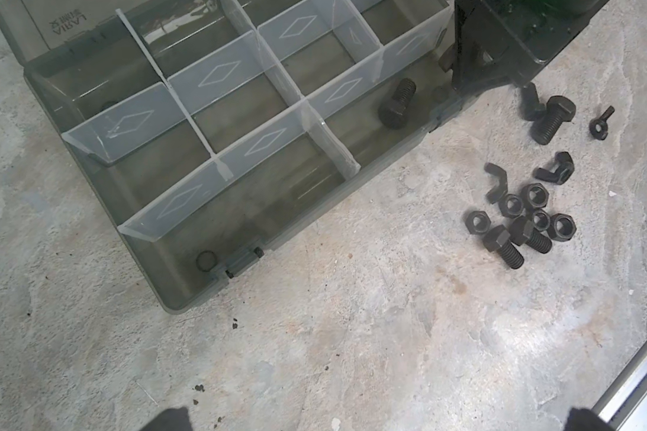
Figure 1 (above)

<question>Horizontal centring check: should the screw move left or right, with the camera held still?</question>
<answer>Left</answer>
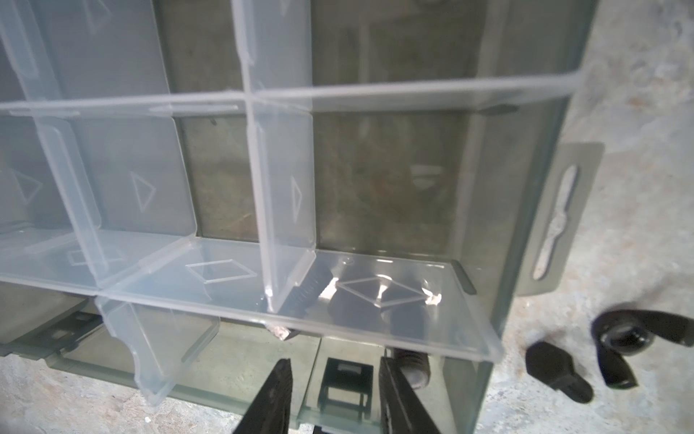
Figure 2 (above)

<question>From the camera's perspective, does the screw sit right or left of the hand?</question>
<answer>Right</answer>
